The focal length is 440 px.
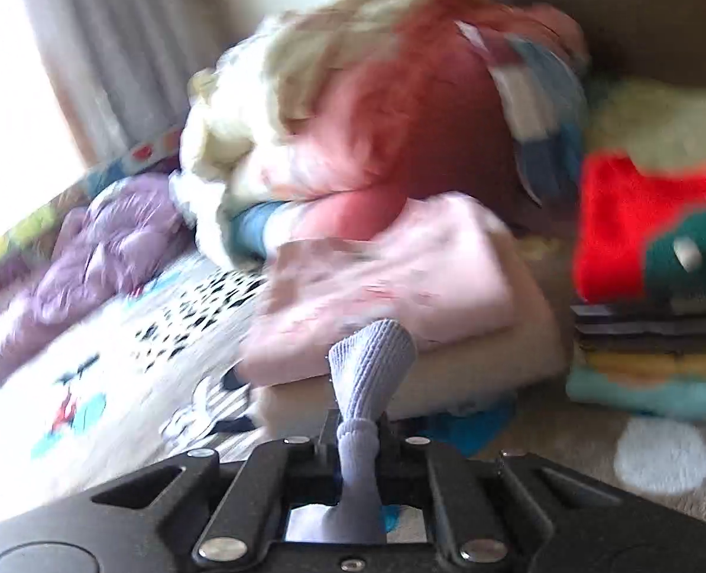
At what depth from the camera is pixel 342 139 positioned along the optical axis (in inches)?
20.60

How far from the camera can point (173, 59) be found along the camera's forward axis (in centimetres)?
149.4

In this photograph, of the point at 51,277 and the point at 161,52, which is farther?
the point at 161,52

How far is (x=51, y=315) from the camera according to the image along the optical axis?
1.117 m

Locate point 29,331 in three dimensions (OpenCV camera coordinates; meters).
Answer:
(-0.979, 0.115, 1.069)

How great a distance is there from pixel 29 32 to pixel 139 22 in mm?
485

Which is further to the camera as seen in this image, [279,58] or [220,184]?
[220,184]

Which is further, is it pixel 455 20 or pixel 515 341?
pixel 455 20

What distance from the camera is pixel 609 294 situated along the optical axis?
0.778 feet

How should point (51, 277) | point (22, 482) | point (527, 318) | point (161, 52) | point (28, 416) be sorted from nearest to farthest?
1. point (527, 318)
2. point (22, 482)
3. point (28, 416)
4. point (51, 277)
5. point (161, 52)

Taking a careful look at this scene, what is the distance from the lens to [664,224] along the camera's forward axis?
0.722 feet

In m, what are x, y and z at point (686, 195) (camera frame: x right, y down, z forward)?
(0.244, -0.072, 0.252)

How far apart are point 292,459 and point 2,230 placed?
1.805 metres

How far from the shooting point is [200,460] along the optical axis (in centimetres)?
8.5

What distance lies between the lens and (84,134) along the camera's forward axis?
4.605 feet

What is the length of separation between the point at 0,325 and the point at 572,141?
155.8 cm

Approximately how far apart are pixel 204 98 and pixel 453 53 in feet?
1.679

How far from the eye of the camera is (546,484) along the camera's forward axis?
0.081m

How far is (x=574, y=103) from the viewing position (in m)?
0.488

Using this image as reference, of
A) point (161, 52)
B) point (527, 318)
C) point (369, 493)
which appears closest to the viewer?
point (369, 493)

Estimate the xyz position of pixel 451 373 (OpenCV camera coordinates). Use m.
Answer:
(0.070, 0.061, 0.302)

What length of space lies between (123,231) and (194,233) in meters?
0.238

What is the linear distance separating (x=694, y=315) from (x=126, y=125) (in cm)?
177.6
